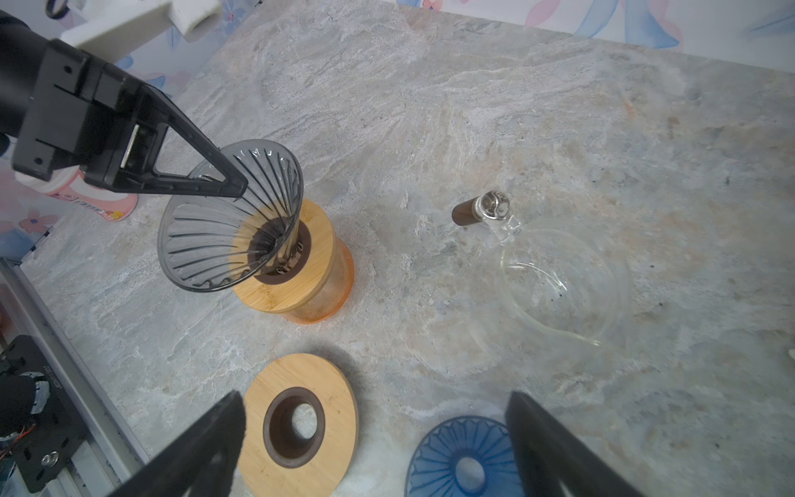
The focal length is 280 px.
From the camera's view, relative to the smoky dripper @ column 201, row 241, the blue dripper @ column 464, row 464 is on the right.
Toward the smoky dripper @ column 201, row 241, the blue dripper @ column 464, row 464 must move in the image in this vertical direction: up.
